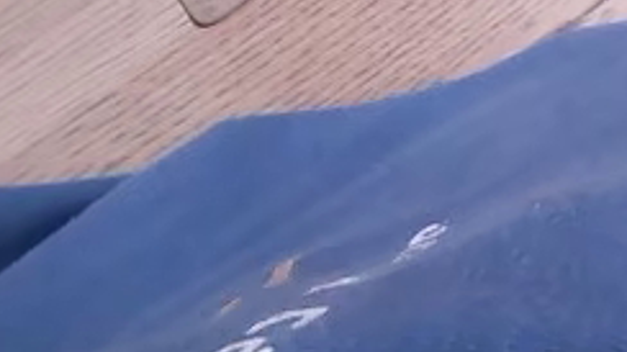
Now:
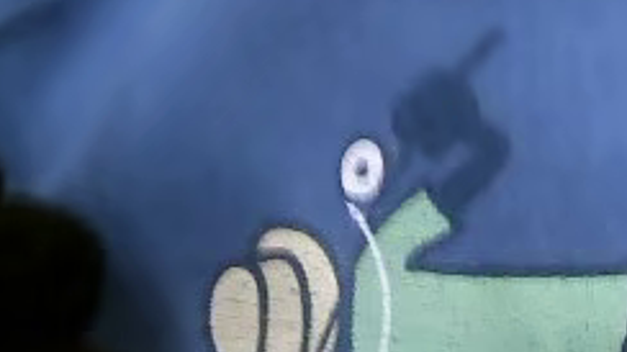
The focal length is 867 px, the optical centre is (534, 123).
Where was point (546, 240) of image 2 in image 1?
out of view
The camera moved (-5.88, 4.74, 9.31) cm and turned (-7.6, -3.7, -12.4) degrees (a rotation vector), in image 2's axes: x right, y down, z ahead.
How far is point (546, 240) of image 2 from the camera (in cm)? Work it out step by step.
Same point in image 1: out of view, so can't triangulate
Depth by eye ≈ 14.2 cm
